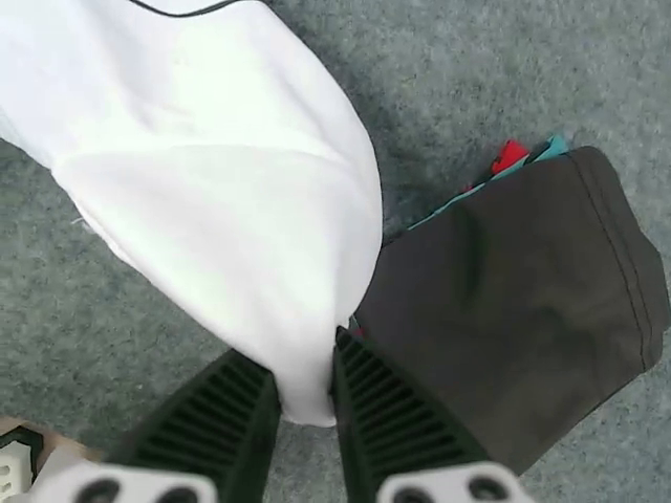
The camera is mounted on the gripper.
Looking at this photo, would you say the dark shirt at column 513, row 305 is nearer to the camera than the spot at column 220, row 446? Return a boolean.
false

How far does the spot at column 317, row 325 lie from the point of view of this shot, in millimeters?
122 millimeters

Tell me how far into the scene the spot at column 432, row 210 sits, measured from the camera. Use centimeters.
31 centimeters

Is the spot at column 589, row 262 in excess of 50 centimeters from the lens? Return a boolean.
false

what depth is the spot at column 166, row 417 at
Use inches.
4 inches

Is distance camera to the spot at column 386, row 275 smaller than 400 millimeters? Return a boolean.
true

